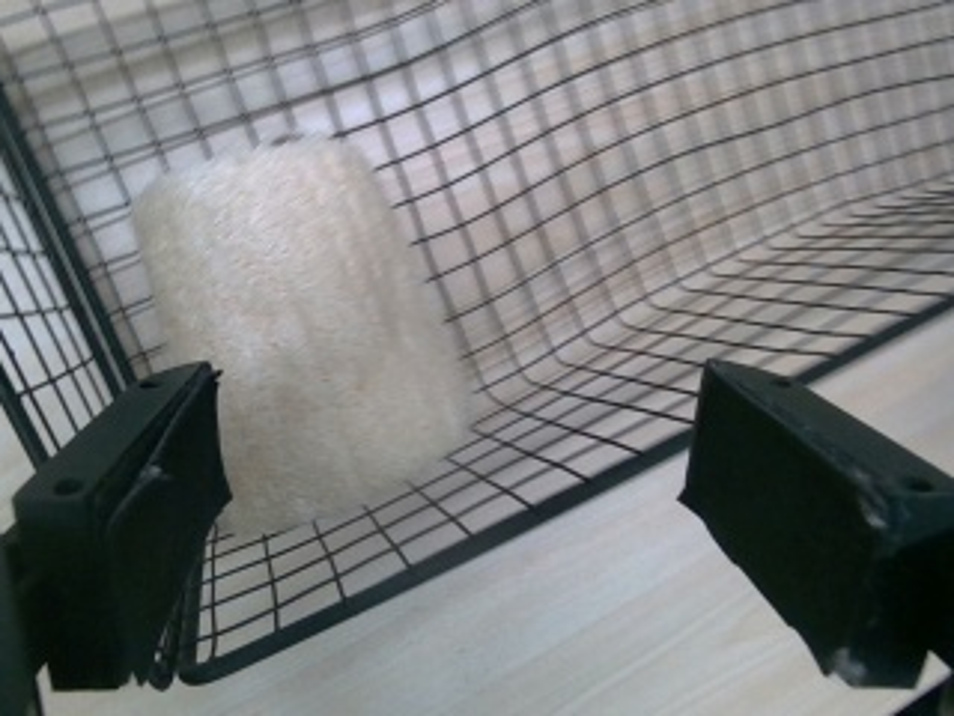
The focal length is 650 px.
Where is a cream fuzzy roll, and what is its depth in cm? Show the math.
Position in the image: (290, 290)
Edge pixels: (244, 155), (362, 499)
Apparent size = √((362 - 244)² + (499 - 155)²) = 364 px
Actual size ≈ 7.4 cm
Depth = focal length · actual size / apparent size = 650 · 7.4 / 364 = 13.2 cm
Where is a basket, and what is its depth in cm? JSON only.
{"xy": [693, 180], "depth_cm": 22.6}
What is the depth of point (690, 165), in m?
0.225
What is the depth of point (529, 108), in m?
0.209
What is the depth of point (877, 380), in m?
0.255
